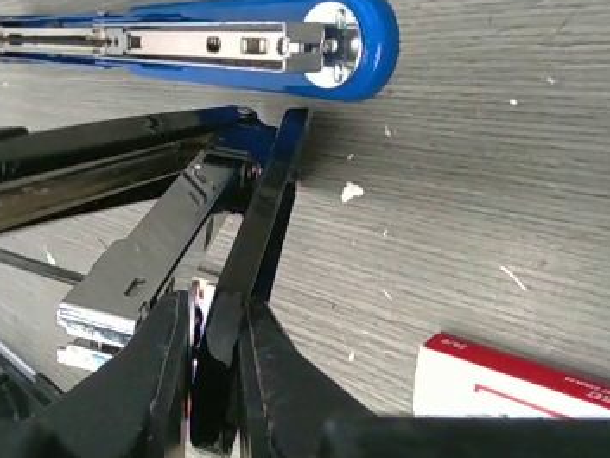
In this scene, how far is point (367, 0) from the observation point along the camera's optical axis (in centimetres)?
21.8

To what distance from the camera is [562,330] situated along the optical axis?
199mm

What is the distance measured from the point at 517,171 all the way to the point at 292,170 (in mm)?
63

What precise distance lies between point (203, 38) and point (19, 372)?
0.391m

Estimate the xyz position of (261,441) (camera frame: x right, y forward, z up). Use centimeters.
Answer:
(-0.5, 7.6, -2.4)

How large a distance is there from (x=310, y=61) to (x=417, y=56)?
1.30 inches

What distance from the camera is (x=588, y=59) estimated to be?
0.181 metres

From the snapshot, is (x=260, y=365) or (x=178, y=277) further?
(x=178, y=277)

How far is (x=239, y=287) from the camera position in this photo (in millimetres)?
136

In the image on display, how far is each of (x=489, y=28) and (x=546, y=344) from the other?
0.091 metres

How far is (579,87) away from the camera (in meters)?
0.184

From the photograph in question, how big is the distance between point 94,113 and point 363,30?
0.203 metres

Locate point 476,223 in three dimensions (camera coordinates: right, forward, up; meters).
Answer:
(0.051, 0.212, 0.002)

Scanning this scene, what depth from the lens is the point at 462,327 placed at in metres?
0.223

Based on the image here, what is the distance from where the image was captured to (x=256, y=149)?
21.7cm

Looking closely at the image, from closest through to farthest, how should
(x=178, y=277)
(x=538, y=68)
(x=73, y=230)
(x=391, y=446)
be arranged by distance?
(x=391, y=446) → (x=178, y=277) → (x=538, y=68) → (x=73, y=230)

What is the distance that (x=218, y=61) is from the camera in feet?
0.791

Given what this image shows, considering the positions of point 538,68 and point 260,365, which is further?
point 538,68

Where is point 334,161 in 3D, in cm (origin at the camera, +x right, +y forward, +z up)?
(1.0, 24.8, 2.4)

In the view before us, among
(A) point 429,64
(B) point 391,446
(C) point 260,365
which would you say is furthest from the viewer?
(A) point 429,64

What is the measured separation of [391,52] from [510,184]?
56 millimetres

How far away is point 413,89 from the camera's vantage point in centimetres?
21.9
